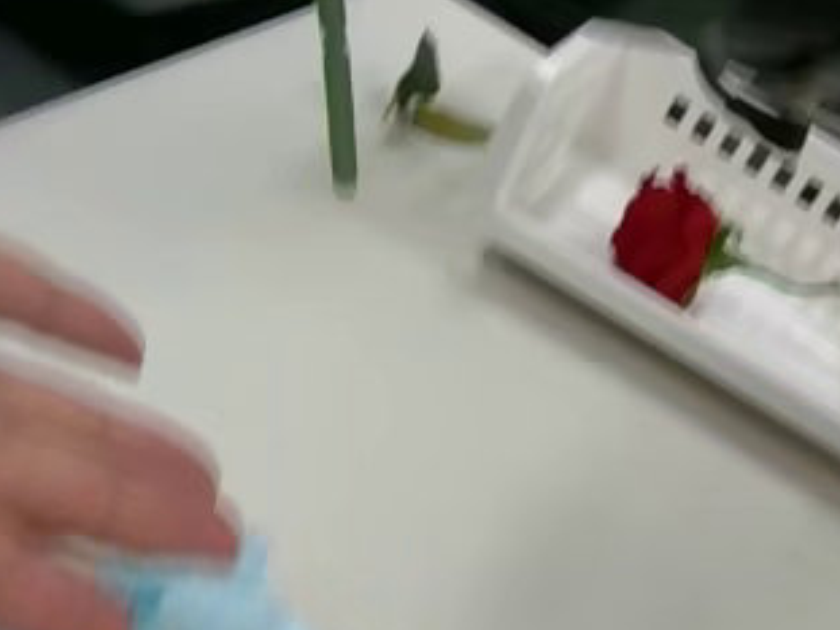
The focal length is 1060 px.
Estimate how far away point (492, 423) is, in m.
0.556
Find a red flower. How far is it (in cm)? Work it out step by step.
Position in the image: (671, 239)
Edge pixels: (628, 211), (715, 255)
Size in pixels = √((715 - 628)² + (255 - 211)²) = 97 px
True size ≈ 6.5 cm
Depth = focal length · true size / size in pixels = 1060 · 6.5 / 97 = 71.0 cm
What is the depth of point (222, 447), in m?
0.455
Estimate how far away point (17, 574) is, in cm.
21.1
